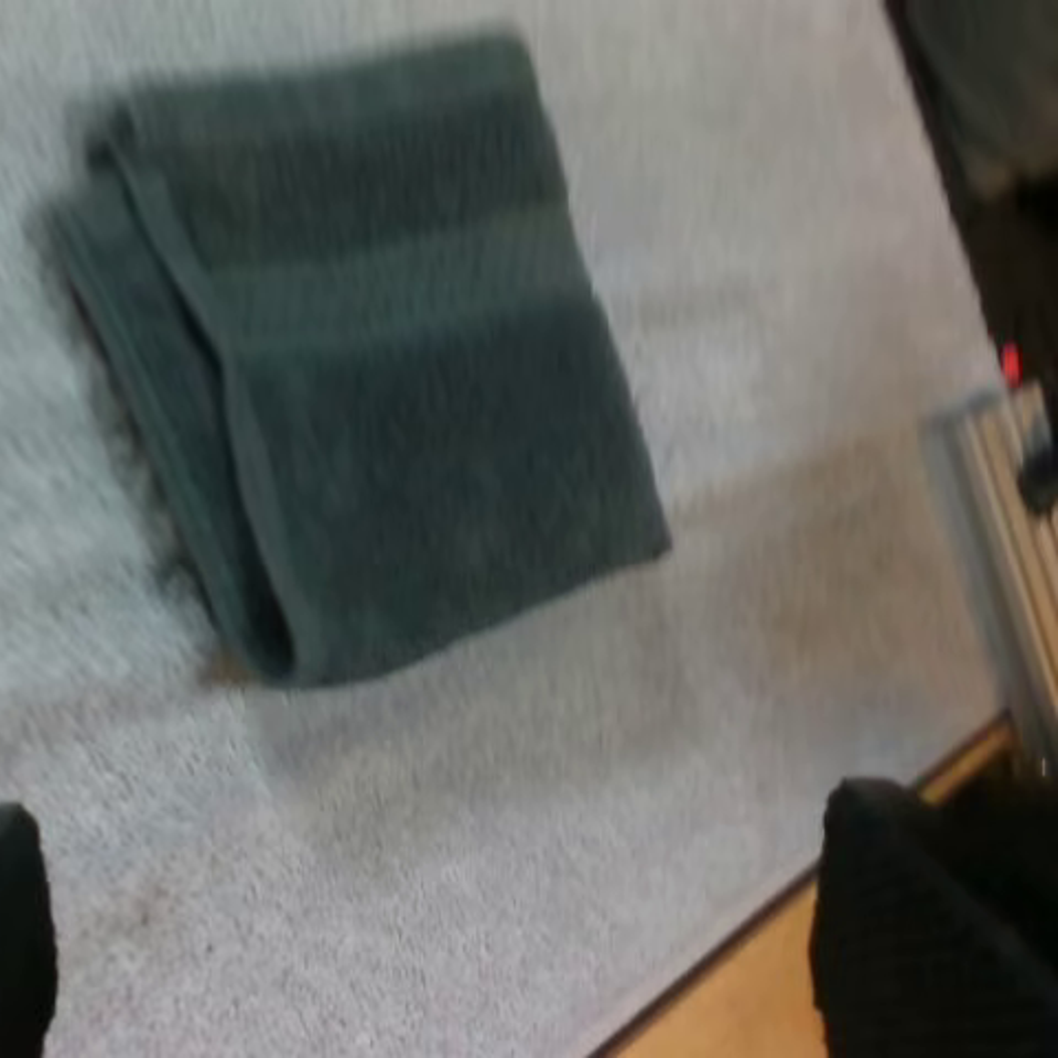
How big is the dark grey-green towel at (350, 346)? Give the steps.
True size ≈ 15.4 cm
Endpoints: (270, 75), (439, 646)
Apparent size = √((439 - 270)² + (646 - 75)²) = 595 px
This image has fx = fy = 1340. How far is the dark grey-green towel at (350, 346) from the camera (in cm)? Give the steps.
Distance = focal length × true size / apparent size = 1340 × 15.4 / 595 = 34.7 cm
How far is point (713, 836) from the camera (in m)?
0.416
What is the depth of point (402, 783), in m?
0.337
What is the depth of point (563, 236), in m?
0.384
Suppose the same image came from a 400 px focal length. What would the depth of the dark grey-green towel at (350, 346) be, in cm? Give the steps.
Distance = focal length × true size / apparent size = 400 × 15.4 / 595 = 10.4 cm
